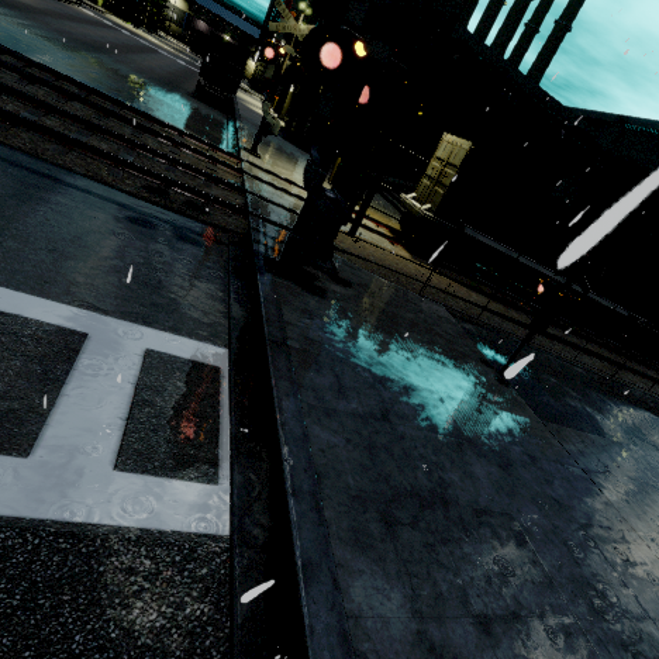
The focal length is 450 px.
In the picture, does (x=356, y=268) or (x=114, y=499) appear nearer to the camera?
(x=114, y=499)

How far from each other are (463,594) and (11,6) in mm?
33211

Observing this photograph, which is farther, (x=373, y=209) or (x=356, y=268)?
(x=373, y=209)

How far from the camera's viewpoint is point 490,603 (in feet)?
11.9

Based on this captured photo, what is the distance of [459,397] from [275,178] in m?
12.4

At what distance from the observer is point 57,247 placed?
643 centimetres

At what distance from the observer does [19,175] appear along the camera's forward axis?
7925 millimetres

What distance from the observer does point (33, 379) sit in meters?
4.20

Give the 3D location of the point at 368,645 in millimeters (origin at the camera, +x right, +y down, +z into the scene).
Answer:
(271, 2173, 2895)

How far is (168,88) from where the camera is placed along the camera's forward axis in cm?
2737

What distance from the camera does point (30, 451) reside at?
3552mm

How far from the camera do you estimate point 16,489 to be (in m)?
3.25

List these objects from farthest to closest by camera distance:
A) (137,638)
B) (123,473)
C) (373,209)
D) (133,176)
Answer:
(373,209)
(133,176)
(123,473)
(137,638)

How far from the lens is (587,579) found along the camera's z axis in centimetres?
447

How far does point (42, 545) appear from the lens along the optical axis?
297 centimetres

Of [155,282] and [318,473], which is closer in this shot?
[318,473]

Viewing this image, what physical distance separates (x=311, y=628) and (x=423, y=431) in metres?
3.28

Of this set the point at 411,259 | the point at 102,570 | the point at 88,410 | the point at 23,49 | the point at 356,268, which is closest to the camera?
the point at 102,570

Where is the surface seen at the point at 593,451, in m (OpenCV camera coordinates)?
(4.90, 2.26, 7.75)

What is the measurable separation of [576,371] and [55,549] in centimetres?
1406

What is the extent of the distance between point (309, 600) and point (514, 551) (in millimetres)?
2542

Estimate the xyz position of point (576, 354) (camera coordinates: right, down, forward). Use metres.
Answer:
(8.54, 0.87, 14.74)

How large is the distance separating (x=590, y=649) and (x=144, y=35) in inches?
2948
